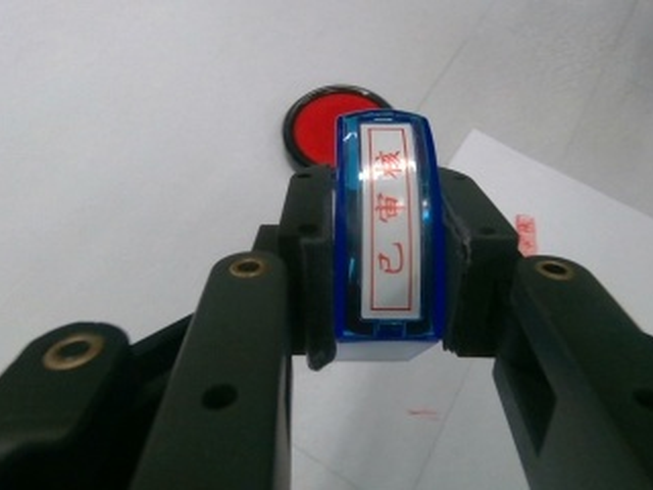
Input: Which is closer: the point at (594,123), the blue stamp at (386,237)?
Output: the blue stamp at (386,237)
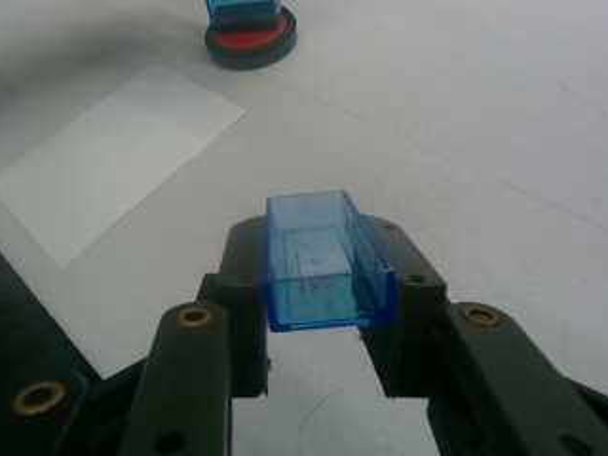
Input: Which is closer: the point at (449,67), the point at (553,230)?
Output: the point at (553,230)
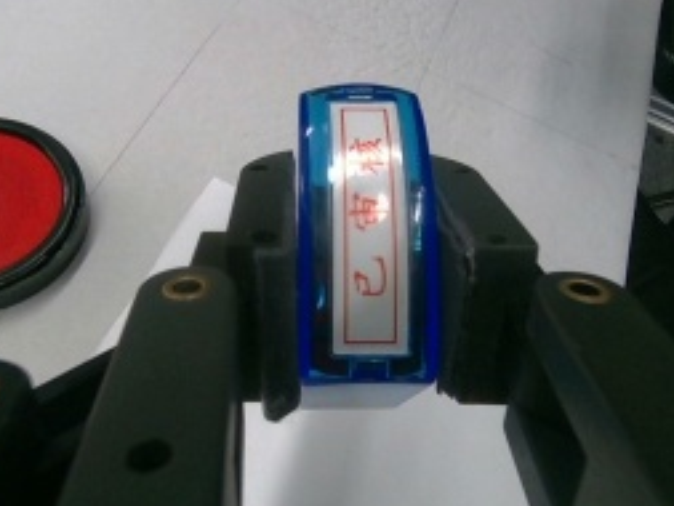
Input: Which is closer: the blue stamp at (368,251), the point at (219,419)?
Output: the point at (219,419)
